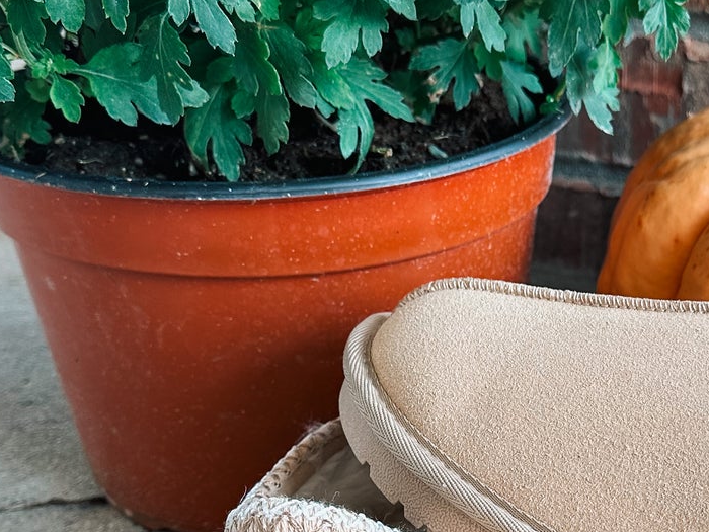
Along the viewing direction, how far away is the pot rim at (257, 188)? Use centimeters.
64.6
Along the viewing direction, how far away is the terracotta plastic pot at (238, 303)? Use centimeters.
67.6
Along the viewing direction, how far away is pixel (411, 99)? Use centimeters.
71.4
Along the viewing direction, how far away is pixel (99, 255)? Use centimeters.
66.4
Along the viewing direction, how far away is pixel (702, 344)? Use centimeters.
61.3
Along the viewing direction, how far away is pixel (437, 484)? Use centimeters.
58.9
